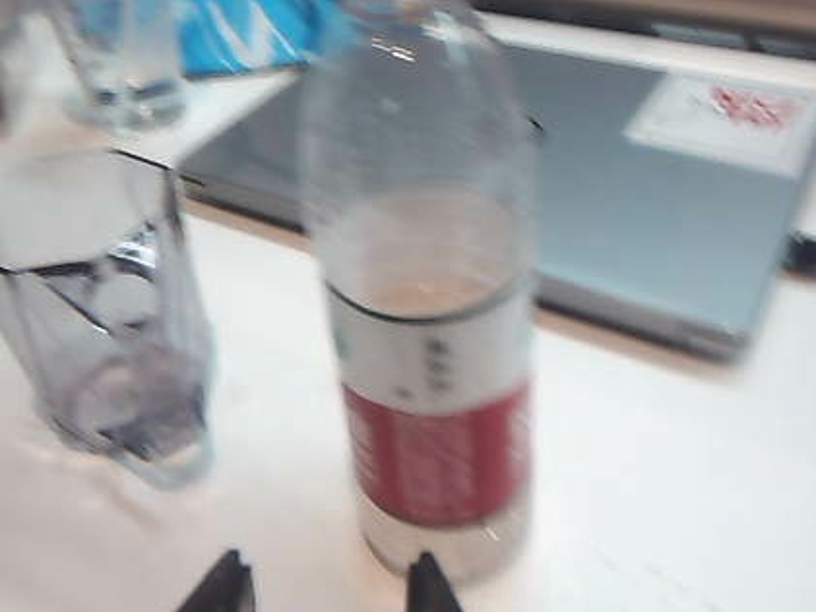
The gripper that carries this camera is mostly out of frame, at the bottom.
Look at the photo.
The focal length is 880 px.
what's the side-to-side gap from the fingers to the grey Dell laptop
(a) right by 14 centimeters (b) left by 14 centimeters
a
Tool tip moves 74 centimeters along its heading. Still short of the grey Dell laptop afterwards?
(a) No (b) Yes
a
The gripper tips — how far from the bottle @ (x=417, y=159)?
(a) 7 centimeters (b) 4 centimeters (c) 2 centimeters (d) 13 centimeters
d
